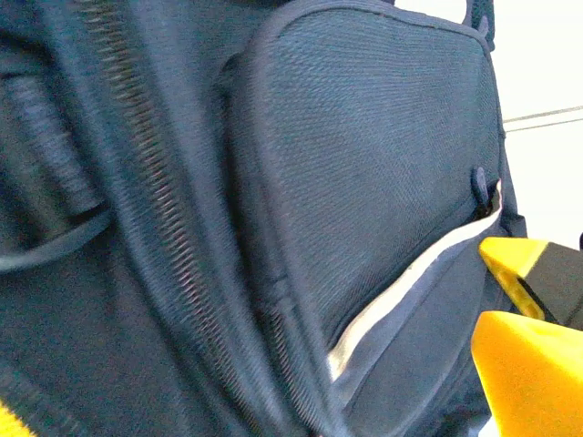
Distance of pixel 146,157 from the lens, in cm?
7.1 cm

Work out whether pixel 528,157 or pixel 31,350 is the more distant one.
Pixel 528,157

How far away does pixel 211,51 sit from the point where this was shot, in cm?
8.2 cm

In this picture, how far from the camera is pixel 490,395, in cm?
8.8 cm

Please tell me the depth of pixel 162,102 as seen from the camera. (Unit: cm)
7.1 cm

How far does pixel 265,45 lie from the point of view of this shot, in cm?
9.0 cm

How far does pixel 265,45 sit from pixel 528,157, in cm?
70.6 cm

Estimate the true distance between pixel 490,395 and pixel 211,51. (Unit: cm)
10.8 cm

